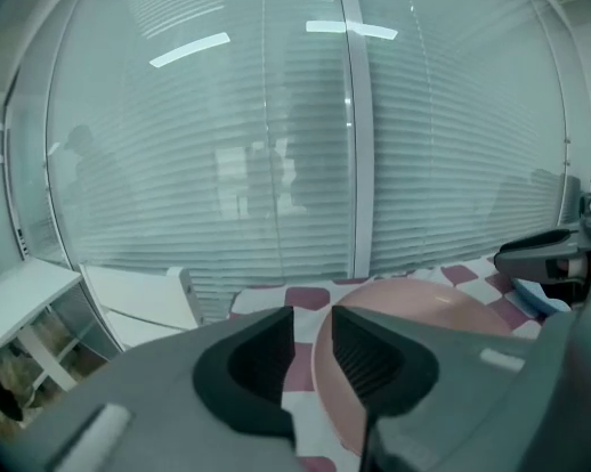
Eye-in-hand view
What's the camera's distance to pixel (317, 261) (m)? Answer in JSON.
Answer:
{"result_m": 0.360}
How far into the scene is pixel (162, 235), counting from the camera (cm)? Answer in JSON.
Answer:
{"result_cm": 34.3}
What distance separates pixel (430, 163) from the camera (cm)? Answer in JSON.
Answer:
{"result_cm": 26.9}
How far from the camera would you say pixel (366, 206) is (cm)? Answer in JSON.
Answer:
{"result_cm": 28.5}
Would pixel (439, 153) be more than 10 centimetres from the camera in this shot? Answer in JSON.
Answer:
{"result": true}
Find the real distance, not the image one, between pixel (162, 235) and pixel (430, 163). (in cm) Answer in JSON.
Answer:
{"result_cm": 59.6}
